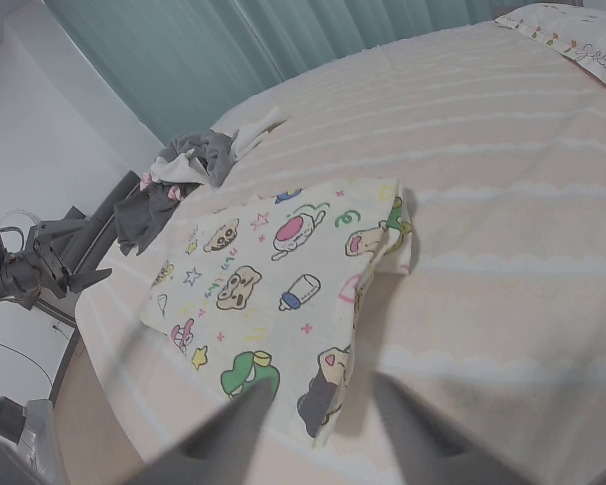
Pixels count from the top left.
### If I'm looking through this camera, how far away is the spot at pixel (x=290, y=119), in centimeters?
57.9 centimeters from the camera.

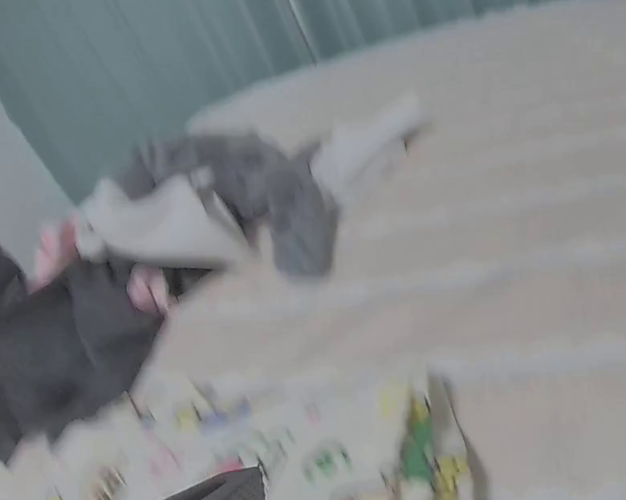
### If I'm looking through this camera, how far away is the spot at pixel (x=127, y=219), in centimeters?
42.9 centimeters from the camera.

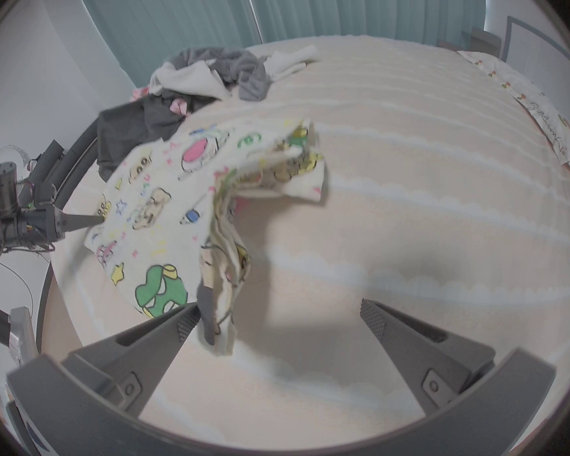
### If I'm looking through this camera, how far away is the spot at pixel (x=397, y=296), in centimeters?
9.6 centimeters from the camera.

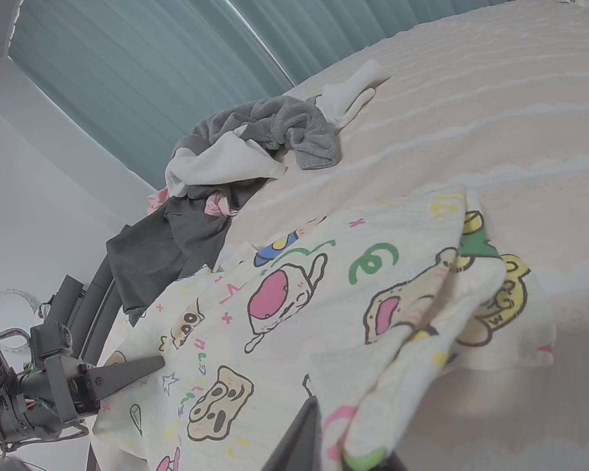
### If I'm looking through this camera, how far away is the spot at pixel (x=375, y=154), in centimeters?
22.2 centimeters from the camera.

